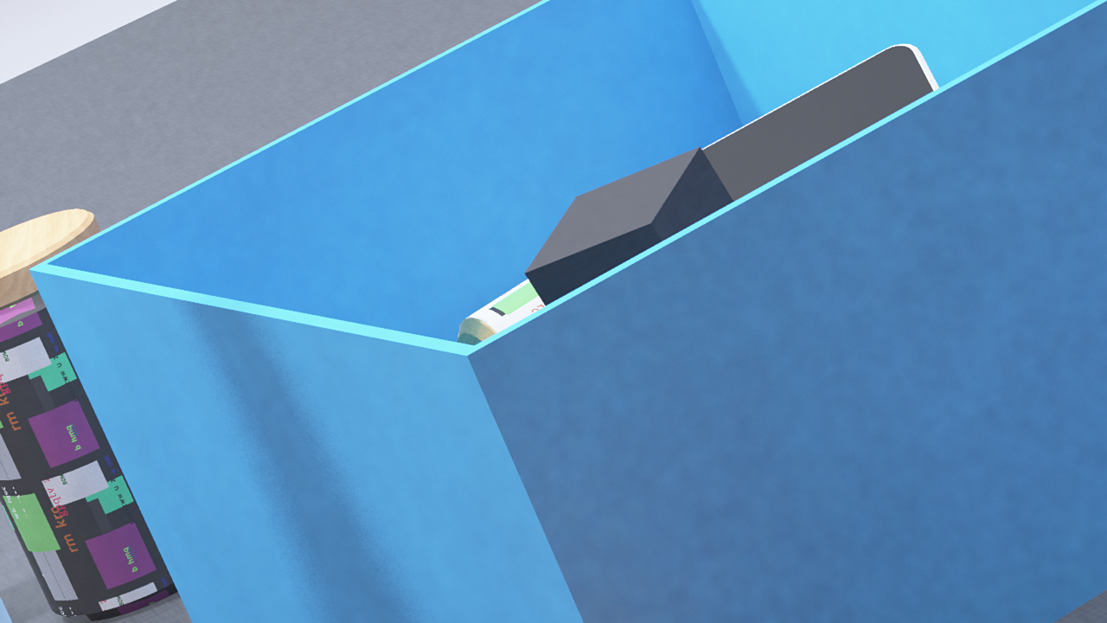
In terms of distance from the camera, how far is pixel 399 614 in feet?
4.728

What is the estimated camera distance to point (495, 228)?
5.596 feet

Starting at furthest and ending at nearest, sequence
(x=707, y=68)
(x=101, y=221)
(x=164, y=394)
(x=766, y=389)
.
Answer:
(x=101, y=221) > (x=707, y=68) > (x=164, y=394) > (x=766, y=389)

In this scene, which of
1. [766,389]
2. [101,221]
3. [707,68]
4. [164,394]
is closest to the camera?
[766,389]

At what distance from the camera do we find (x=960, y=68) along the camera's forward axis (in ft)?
5.151

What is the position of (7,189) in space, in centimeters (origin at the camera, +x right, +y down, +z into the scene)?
(-34.6, -7.7, 273.3)

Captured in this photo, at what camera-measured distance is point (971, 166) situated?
1339mm

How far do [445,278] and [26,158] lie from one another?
115.1 cm

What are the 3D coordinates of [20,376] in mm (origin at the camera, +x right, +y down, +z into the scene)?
(-215, 26, 1740)

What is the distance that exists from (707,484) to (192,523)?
0.348 m

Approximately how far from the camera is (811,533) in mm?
1324

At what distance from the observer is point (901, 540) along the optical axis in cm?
133.8

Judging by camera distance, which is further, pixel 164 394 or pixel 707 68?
pixel 707 68

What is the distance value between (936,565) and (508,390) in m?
0.159

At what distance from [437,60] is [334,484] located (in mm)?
300

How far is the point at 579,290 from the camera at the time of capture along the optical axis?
1287 mm

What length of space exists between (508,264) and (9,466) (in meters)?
0.225

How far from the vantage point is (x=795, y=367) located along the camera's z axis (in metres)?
1.317

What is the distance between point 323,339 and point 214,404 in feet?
0.473

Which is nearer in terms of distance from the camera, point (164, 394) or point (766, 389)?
point (766, 389)

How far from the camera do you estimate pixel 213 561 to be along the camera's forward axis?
1.603 meters

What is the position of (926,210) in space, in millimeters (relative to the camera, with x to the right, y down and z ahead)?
(115, -31, 1333)
